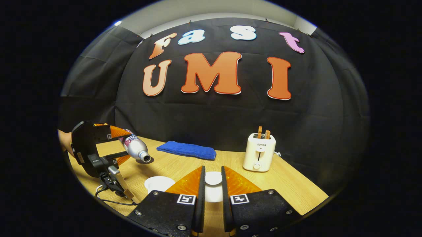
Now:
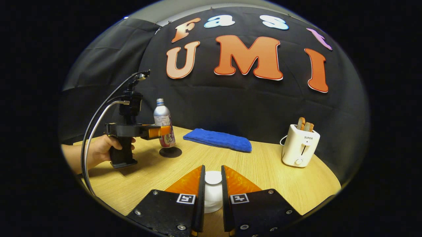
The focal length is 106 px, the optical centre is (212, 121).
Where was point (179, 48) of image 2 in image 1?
[154, 65]
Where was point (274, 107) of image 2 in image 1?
[234, 119]
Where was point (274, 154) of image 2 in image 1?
[237, 161]
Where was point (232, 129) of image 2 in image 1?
[199, 140]
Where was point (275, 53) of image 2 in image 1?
[235, 68]
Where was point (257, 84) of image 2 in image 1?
[218, 98]
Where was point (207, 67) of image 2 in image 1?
[176, 84]
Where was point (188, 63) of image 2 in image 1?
[161, 81]
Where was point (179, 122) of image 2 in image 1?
[154, 136]
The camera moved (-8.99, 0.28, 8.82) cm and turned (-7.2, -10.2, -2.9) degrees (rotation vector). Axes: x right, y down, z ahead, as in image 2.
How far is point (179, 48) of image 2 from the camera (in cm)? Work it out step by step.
Same point in image 1: (154, 65)
Lens distortion: too large to triangulate
Depth by eye ≈ 63.9 cm
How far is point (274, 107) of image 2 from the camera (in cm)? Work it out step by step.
Same point in image 1: (234, 119)
Lens distortion: too large to triangulate
Depth by eye ≈ 50.3 cm
